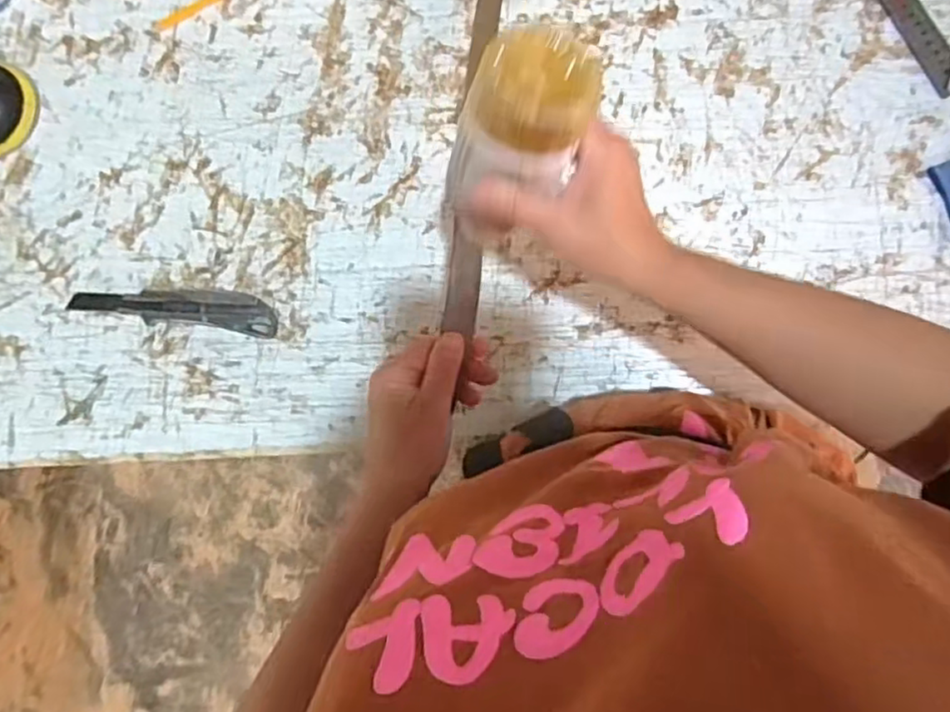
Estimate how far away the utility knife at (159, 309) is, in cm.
56.4
